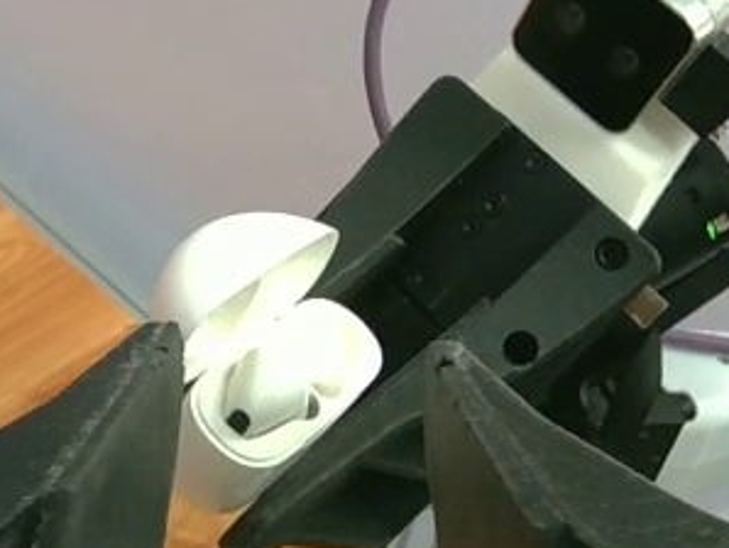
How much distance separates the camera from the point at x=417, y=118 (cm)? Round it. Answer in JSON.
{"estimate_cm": 24}
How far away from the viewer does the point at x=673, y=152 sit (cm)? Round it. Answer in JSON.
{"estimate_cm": 26}
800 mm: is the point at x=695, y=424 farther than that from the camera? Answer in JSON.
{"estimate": false}
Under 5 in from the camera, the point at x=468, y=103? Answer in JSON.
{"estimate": false}
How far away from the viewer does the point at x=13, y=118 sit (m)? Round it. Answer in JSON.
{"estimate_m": 0.84}
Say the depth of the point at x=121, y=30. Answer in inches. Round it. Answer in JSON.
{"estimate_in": 31}
